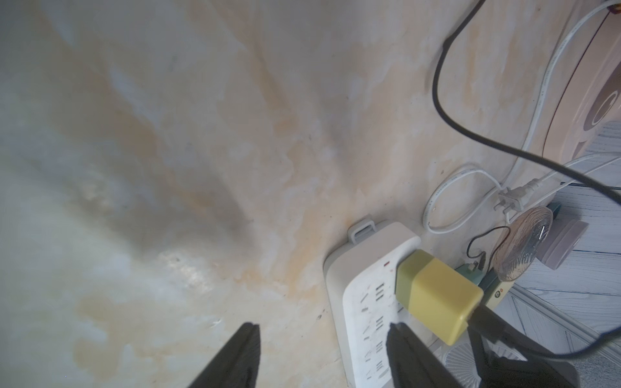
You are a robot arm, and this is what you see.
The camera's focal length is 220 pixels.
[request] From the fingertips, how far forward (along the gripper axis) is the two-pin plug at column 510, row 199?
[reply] approx. 18.6 cm
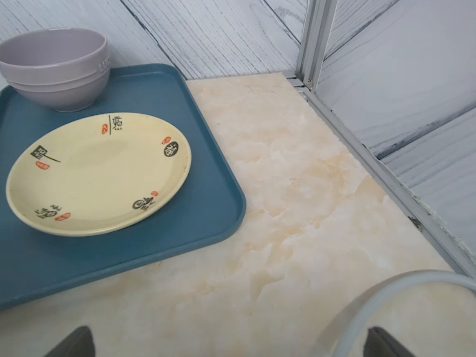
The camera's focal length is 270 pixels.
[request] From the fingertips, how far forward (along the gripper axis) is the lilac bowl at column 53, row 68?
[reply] approx. 21.8 cm
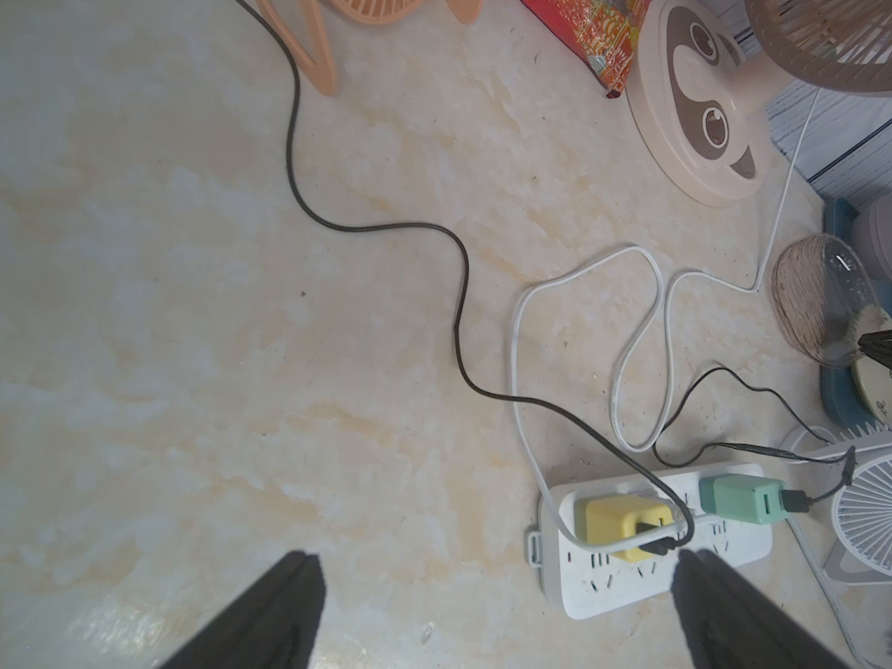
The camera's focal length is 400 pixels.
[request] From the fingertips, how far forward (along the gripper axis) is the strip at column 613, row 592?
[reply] approx. 9.3 cm
